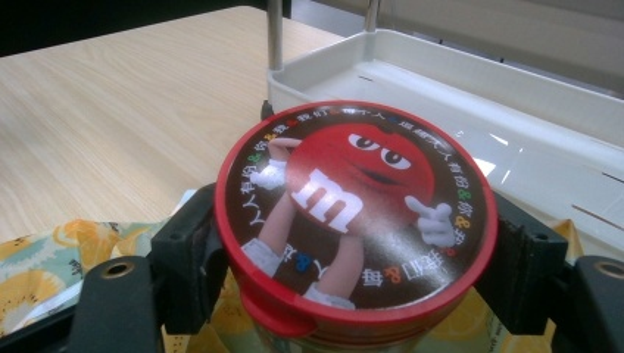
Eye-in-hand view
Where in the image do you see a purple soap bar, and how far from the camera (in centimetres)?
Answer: Can't see any purple soap bar.
Give a pixel on a round tub, and its distance along the optical axis in centimetres.
Answer: (353, 221), 7 cm
